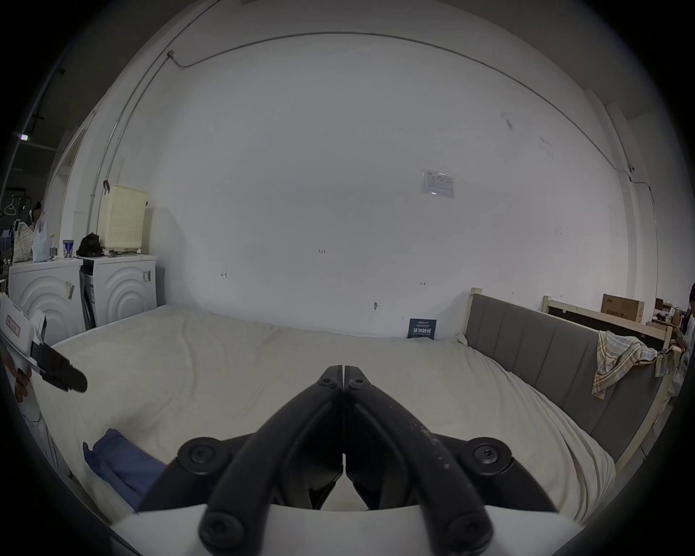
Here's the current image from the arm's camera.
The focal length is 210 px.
Please estimate how far point 214,354 lies from point 220,199.
A: 197 cm B: 101 cm
B
From the camera, how far is point 197,390?
A: 24 cm B: 44 cm
B
please estimate depth for point 220,199
A: 69 cm B: 114 cm
B
